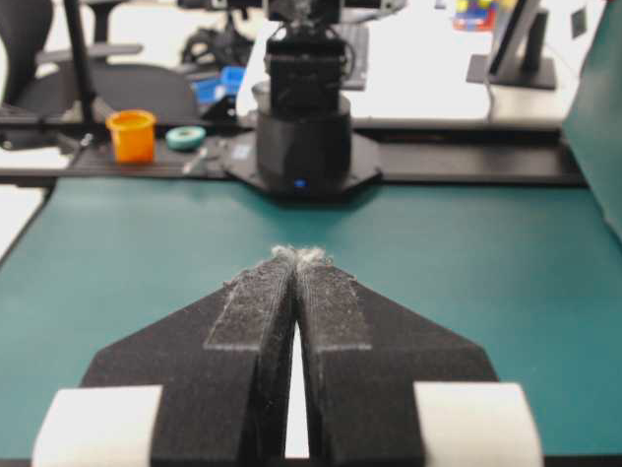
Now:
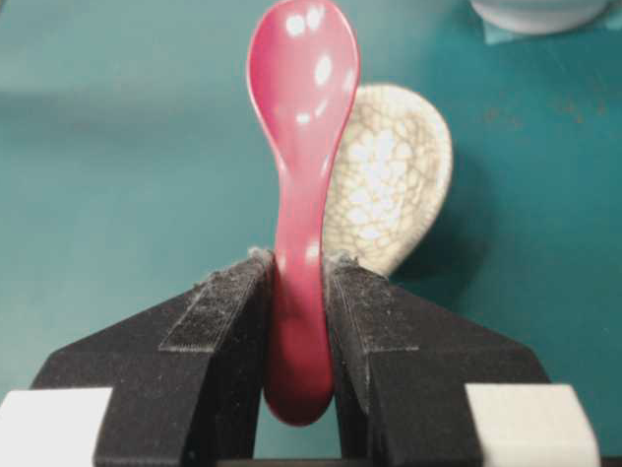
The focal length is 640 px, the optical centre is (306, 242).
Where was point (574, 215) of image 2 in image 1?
out of view
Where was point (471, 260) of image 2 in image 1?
out of view
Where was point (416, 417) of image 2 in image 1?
on the gripper
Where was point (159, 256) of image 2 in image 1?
out of view
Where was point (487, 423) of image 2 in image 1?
on the gripper
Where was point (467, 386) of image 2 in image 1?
on the gripper
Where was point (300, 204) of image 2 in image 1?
out of view
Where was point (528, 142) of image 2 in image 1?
out of view
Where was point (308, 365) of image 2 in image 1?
out of view
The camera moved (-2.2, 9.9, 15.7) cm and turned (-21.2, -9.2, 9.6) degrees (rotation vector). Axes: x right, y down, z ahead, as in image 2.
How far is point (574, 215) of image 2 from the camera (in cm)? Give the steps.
In image 1: out of view, so can't triangulate
Depth by eye ≈ 23.8 cm
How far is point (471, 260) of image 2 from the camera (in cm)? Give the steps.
In image 1: out of view, so can't triangulate
Depth by eye ≈ 23.6 cm
